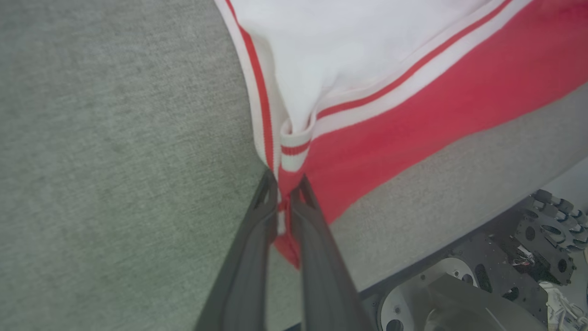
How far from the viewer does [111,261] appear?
0.094 m

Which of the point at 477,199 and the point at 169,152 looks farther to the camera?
the point at 477,199

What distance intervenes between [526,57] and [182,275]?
0.729ft

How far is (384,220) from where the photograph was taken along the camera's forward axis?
0.121 metres

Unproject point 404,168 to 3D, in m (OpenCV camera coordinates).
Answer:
(0.061, 0.006, 0.122)

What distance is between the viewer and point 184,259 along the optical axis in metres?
0.100

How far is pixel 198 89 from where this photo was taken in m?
0.097

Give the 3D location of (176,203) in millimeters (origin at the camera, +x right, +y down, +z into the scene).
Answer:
(-51, 20, 97)

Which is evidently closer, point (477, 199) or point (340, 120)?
point (340, 120)

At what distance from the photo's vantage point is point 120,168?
0.092 meters

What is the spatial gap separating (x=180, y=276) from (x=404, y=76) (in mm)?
143

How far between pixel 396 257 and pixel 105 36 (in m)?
0.177

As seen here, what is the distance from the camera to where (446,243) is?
0.133m

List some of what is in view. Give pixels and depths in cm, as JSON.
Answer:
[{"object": "T-shirt", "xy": [413, 101], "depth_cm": 11.2}]

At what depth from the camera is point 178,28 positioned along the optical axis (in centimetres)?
9.5

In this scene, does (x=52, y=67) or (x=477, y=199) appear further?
(x=477, y=199)

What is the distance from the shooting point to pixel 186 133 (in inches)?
3.80

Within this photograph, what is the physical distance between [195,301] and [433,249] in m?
0.133
